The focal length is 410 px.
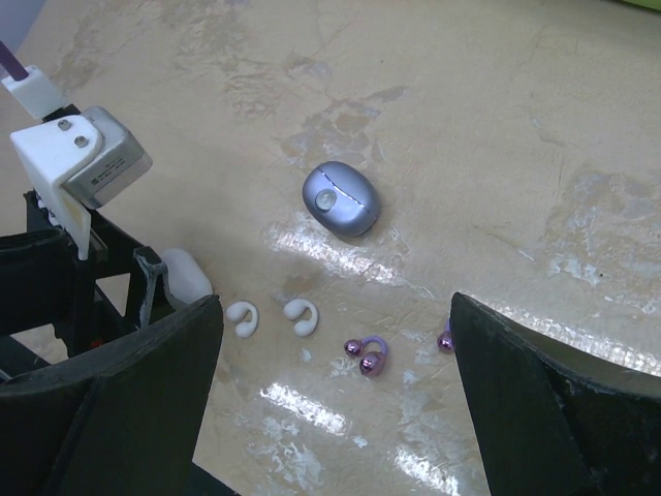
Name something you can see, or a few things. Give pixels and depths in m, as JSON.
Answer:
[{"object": "purplish-grey case", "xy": [341, 198], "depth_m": 0.293}]

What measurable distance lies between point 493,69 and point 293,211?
7.55 inches

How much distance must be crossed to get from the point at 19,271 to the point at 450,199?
0.265 m

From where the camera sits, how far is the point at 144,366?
0.089 m

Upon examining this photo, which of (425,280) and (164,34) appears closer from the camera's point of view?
(425,280)

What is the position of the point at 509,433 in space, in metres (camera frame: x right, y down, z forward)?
(0.041, 0.043, 0.097)

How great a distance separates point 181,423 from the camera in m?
0.110

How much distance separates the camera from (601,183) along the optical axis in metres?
0.264

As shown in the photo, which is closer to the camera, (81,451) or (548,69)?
(81,451)

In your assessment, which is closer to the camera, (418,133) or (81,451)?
(81,451)

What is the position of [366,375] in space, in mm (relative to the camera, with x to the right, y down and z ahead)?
(18, 81, 272)

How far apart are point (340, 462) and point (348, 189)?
18.7 cm

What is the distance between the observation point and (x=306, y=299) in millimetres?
311

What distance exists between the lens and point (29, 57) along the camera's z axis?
0.548 metres

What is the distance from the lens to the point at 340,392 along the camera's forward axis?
0.927 ft

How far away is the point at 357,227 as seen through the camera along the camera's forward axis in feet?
0.963

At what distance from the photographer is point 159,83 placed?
17.37 inches

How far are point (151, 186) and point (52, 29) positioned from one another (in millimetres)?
348
